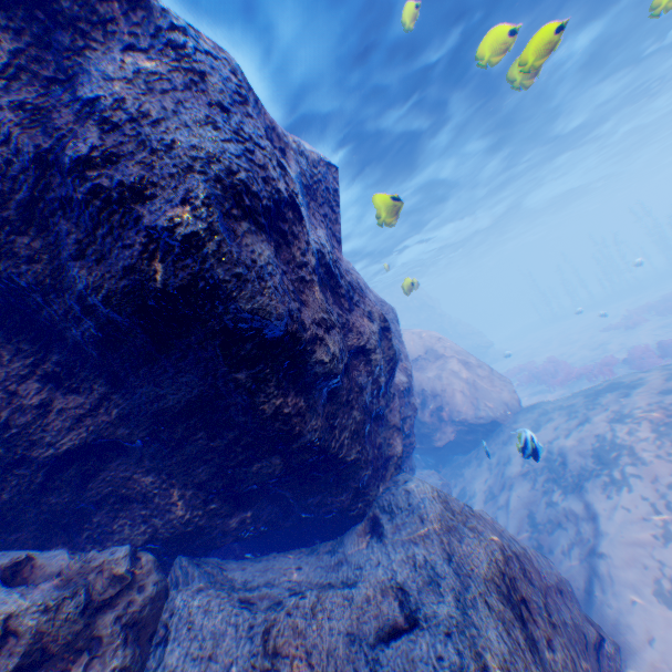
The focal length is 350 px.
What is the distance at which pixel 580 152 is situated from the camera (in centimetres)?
2649

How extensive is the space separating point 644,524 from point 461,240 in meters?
33.9

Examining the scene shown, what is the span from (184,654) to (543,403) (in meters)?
12.4

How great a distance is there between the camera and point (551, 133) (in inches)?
802

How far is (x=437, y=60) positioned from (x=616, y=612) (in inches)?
535

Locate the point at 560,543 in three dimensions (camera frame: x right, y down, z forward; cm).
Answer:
(440, 405, 705)

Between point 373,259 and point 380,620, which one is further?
point 373,259

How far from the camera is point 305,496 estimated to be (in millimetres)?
4837

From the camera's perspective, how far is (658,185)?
74930 millimetres

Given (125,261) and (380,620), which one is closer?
(125,261)

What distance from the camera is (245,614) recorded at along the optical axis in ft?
11.0

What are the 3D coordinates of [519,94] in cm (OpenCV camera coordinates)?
(758, -998, 1472)

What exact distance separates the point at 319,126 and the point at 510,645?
1223 cm

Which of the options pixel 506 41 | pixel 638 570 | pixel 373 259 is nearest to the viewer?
pixel 506 41

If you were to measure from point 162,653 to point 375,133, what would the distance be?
14125mm

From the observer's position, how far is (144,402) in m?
3.45

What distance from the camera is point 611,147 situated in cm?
2938

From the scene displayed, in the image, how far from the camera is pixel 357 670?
9.35 feet

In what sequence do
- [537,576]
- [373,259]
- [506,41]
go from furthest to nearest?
[373,259], [506,41], [537,576]

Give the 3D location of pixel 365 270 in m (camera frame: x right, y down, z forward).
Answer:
(2.51, -5.57, 30.10)

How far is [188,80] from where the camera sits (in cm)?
286

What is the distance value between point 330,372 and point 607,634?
5833 millimetres

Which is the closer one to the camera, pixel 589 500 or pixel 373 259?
pixel 589 500
